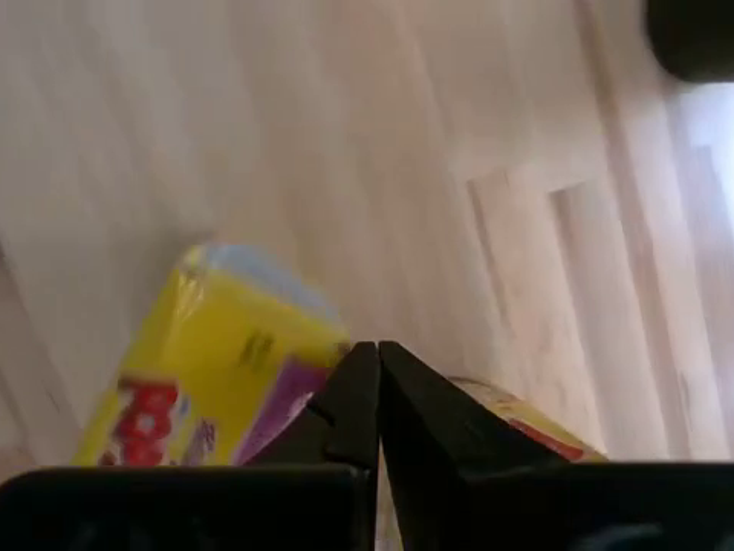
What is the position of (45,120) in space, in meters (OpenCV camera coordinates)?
(-0.130, -0.063, 0.191)

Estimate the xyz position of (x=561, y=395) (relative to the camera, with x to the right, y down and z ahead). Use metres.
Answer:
(0.123, 0.076, 0.322)

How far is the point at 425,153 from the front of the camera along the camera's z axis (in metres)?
0.23

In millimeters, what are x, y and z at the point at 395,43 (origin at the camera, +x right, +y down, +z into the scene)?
(12, -104, 223)

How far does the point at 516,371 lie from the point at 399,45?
20.0 centimetres

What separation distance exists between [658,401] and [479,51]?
25.4 cm

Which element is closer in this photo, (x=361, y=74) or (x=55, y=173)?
(x=55, y=173)

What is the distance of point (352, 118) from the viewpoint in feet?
0.73

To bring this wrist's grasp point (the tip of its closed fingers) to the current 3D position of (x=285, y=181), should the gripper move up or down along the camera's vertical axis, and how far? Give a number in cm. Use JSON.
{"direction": "up", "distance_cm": 6.1}

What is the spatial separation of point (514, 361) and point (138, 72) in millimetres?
255

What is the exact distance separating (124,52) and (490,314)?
9.13 inches

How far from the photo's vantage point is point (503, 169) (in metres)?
0.29

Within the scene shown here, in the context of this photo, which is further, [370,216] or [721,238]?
[721,238]

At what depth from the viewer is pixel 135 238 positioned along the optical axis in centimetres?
20.6

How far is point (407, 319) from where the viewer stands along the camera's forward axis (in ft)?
0.83

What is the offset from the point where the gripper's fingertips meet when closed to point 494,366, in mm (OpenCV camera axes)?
(73, 36, 194)

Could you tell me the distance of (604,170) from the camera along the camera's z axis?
0.31 m

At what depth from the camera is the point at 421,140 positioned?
23.2 cm

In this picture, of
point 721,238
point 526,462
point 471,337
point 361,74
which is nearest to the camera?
point 526,462

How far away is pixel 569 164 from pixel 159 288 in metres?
0.24

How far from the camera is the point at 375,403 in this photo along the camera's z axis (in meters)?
0.07

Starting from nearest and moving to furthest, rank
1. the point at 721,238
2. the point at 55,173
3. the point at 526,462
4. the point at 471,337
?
the point at 526,462, the point at 55,173, the point at 471,337, the point at 721,238

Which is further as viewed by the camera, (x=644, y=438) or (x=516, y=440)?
(x=644, y=438)

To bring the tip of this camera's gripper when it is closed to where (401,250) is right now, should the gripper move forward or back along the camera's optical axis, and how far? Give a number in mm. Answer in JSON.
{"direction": "forward", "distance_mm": 130}

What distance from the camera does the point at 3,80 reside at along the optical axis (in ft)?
0.61

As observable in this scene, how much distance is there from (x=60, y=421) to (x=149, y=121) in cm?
16.6

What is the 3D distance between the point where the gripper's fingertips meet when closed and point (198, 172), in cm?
14.0
